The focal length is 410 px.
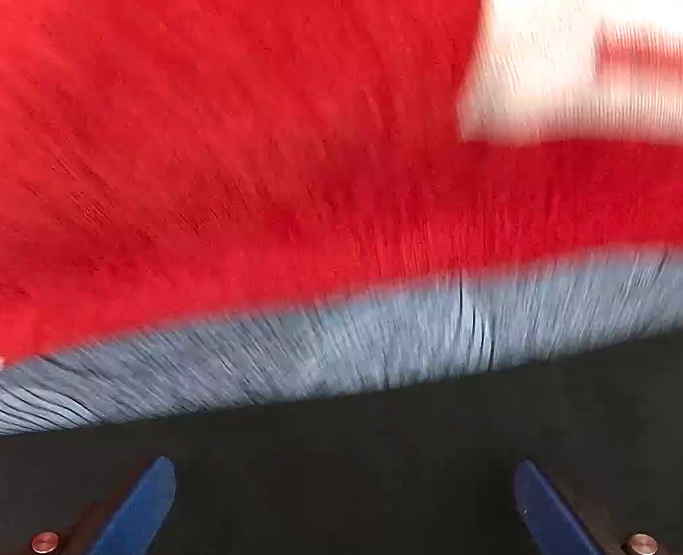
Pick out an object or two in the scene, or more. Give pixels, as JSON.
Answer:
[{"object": "black pants", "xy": [352, 455]}, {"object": "red blanket", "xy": [178, 103]}]

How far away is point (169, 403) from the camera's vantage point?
0.177 m

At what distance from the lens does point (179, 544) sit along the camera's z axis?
0.479ft

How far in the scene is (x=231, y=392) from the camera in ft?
0.581

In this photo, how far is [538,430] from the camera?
0.161 m

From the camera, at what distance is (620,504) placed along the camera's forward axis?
137 mm

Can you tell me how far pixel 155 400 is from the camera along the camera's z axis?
178 millimetres
